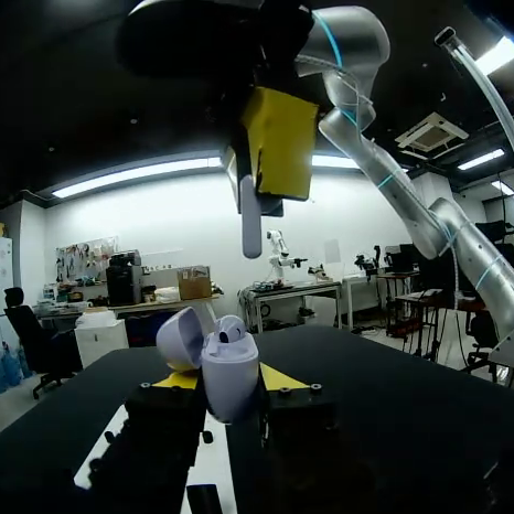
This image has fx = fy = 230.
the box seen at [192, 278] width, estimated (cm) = 33.0
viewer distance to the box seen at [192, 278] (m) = 2.445
